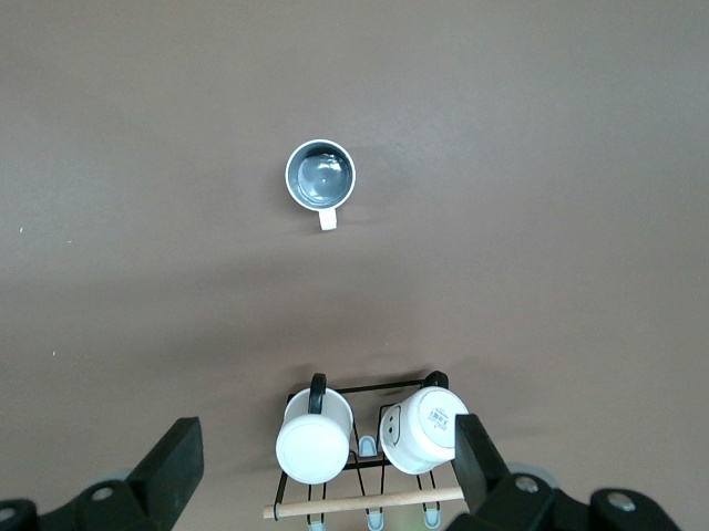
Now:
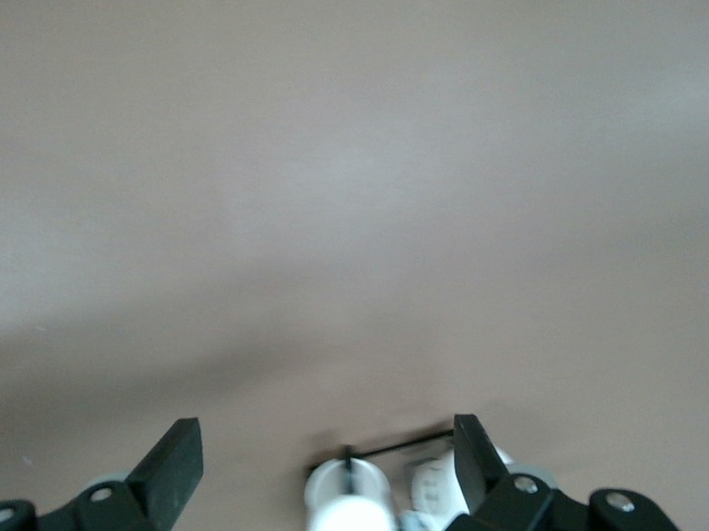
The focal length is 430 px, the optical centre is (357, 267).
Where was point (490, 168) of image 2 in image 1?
[488, 135]
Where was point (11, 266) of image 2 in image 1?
[50, 185]
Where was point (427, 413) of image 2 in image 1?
[403, 361]
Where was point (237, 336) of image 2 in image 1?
[237, 269]
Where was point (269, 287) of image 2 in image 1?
[269, 227]
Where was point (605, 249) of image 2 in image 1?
[596, 226]
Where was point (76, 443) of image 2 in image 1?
[94, 345]
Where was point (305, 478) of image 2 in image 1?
[285, 403]
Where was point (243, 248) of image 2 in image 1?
[248, 189]
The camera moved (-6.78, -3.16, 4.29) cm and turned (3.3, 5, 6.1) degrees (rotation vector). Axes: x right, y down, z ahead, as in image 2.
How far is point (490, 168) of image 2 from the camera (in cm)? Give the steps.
Match in image 1: (488, 135)
Lens distortion: small
With the camera's turn undone = (488, 135) rotated by (-3.3, -5, -6.1) degrees = (433, 153)
Parallax in x = 433 − 490 = -57 px
Pixels from centre = 433 − 357 = 76 px
Depth = (focal length × move right − pixels from centre × move ahead) ÷ parallax = (430 × (-6.78) − 76 × 4.29) ÷ (-57) = (-2915.4 − 326.04) ÷ (-57) = -3241.44 ÷ (-57) = 56.9 cm
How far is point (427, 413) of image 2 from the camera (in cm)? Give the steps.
Match in image 1: (403, 361)
Lens distortion: small
With the camera's turn undone = (403, 361) rotated by (-3.3, -5, -6.1) degrees = (377, 383)
Parallax in x = 377 − 427 = -50 px
Pixels from centre = 377 − 357 = 20 px
Depth = (focal length × move right − pixels from centre × move ahead) ÷ parallax = (430 × (-6.78) − 20 × 4.29) ÷ (-50) = (-2915.4 − 85.8) ÷ (-50) = -3001.2 ÷ (-50) = 60.0 cm
